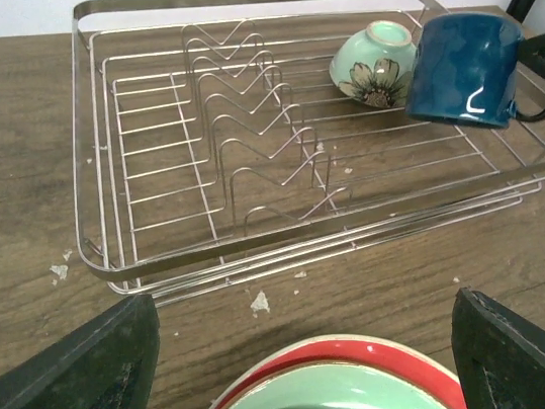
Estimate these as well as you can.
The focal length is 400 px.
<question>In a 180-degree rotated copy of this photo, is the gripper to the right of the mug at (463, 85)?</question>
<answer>yes</answer>
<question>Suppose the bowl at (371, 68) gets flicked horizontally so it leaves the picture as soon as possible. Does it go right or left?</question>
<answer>right</answer>
